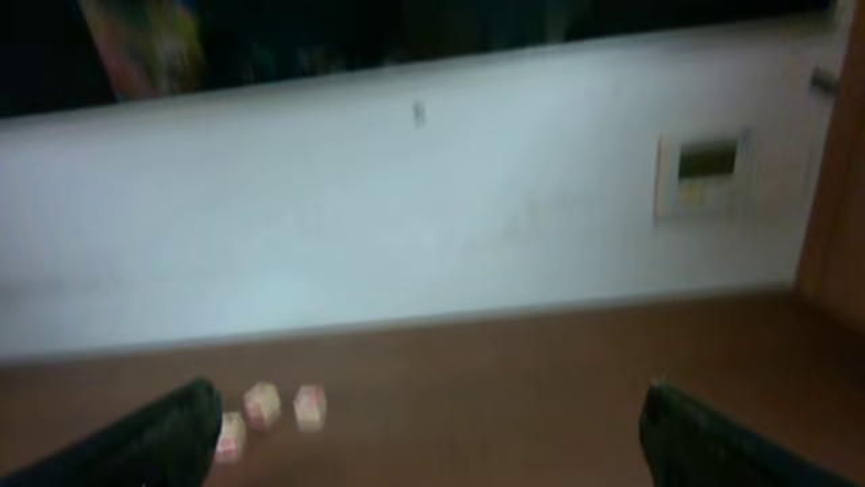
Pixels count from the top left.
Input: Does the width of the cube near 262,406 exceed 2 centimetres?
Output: yes
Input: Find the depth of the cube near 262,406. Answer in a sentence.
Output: The z-distance from the camera to the cube near 262,406 is 44.3 centimetres.
